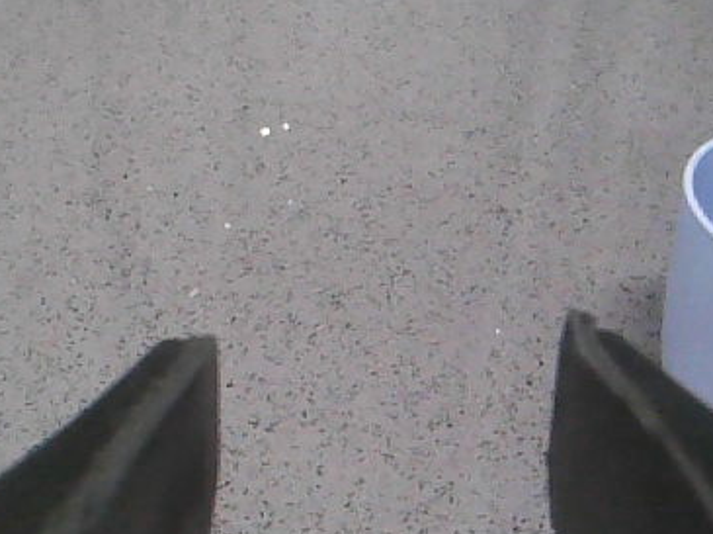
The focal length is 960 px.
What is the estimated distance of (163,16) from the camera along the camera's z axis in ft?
1.90

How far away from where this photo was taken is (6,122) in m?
0.50

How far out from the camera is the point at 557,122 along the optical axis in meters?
0.50

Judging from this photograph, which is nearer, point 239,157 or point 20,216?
point 20,216

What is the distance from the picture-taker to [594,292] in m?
0.41

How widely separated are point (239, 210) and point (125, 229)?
0.05 metres

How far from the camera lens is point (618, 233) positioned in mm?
437

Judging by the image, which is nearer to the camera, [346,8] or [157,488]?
[157,488]

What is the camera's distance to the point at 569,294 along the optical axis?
40.9 cm

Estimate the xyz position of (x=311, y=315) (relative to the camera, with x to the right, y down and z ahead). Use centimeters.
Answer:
(-1.9, 2.0, 40.2)

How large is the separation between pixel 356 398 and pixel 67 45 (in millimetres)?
307

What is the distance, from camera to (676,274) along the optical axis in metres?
0.31

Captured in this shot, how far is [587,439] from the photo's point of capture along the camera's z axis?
110mm

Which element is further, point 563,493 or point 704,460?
point 563,493

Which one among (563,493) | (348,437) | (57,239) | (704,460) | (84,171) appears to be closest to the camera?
(704,460)

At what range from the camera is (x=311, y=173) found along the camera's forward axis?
1.543ft

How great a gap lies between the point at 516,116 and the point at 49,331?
0.841ft

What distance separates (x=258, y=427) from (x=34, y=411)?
8.5 centimetres

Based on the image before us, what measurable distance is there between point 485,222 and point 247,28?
217 mm

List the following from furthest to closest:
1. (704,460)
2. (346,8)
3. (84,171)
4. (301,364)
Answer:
(346,8)
(84,171)
(301,364)
(704,460)

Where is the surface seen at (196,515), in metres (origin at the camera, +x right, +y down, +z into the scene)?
(-0.018, 0.028, 0.113)

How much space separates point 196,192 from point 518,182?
0.16m

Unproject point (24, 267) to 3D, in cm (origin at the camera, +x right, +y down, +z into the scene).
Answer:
(-14.5, -0.1, 42.5)
